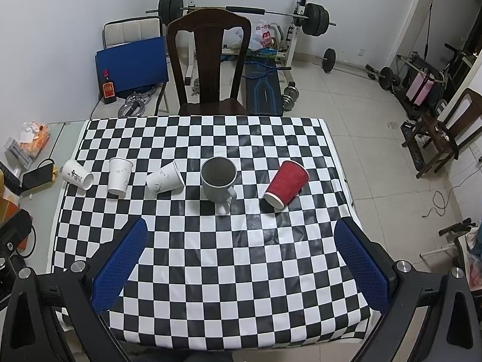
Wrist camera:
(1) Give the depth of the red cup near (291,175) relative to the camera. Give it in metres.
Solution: Approx. 0.563 metres
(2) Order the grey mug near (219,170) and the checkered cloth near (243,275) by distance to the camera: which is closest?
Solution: The checkered cloth
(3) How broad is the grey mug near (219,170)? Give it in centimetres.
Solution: Approx. 8.3 centimetres
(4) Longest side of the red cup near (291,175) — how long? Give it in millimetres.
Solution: Approx. 129 millimetres
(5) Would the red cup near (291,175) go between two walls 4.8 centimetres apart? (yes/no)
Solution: No
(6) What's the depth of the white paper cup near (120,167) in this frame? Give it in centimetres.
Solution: Approx. 54.3 centimetres
